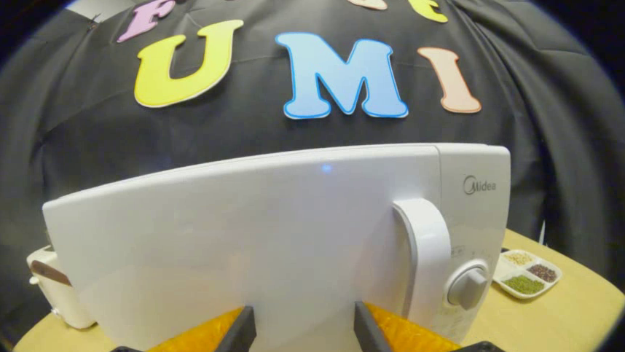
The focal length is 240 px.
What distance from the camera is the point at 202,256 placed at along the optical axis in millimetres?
130

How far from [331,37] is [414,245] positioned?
2.433ft

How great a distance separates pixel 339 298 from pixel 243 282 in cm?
6.8

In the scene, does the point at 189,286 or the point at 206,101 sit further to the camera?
the point at 206,101

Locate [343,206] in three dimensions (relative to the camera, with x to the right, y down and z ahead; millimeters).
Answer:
(18, 20, 135)

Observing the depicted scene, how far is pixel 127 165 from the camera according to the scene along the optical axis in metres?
0.475

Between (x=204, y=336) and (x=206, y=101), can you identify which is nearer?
(x=204, y=336)

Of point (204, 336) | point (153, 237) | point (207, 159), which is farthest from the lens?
point (207, 159)

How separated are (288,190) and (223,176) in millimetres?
39

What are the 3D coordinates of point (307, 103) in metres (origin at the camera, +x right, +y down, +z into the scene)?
(-0.012, -0.214, 0.573)

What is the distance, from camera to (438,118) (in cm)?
63.2

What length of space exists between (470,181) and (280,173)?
0.132 meters

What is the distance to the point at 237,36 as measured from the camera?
563 millimetres

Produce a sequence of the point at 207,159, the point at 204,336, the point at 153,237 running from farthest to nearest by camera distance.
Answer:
the point at 207,159 → the point at 153,237 → the point at 204,336

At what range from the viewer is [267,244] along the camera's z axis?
0.437ft

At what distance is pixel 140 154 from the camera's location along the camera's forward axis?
1.588ft

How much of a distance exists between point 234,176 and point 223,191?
0.012 metres

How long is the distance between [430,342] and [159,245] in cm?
17.7

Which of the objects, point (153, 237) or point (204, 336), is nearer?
point (204, 336)

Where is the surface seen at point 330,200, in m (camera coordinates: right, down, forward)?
(0.010, 0.016, 0.135)

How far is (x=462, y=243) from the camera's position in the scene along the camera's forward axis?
0.143m

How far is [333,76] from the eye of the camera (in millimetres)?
593

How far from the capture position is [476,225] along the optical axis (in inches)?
5.63
